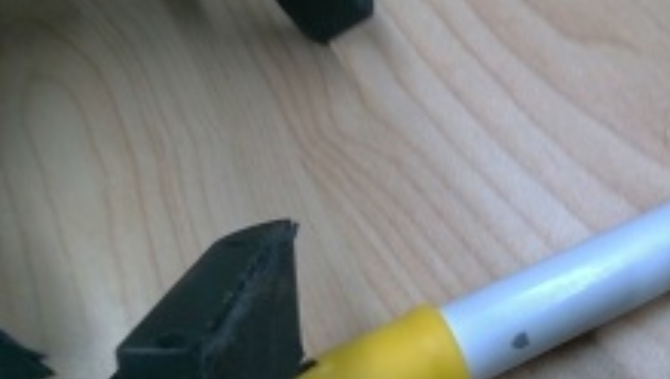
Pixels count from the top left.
Taking depth into account, pixel (475,200) and pixel (273,178) are 4.2 centimetres apart.
The distance from pixel (90,117) to pixel (445,120) is 7.8 centimetres.
As far as I can tell, pixel (273,178) is 14.4 centimetres from the camera.
Of the pair pixel (582,212) and pixel (90,117), the one farther out is pixel (90,117).
The estimated depth of pixel (445,120) from the camera is 14.7 centimetres.
Out of pixel (249,87) and pixel (475,200), the one further from the camera is pixel (249,87).
The segment joining pixel (151,197) and pixel (582,212) has a length of 8.8 centimetres.
The estimated depth of pixel (151,197) from the camera is 14.5 centimetres.
